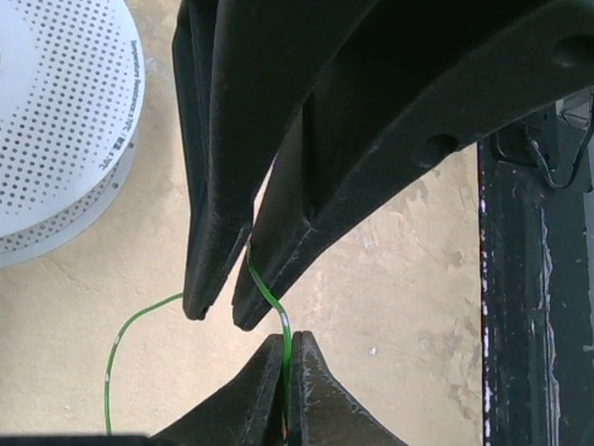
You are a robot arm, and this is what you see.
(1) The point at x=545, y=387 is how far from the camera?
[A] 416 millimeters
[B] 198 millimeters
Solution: [A] 416 millimeters
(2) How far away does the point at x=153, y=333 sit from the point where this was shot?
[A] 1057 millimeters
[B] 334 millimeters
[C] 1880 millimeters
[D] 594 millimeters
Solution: [B] 334 millimeters
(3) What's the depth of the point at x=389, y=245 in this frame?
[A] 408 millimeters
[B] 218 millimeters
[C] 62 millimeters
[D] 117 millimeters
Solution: [A] 408 millimeters
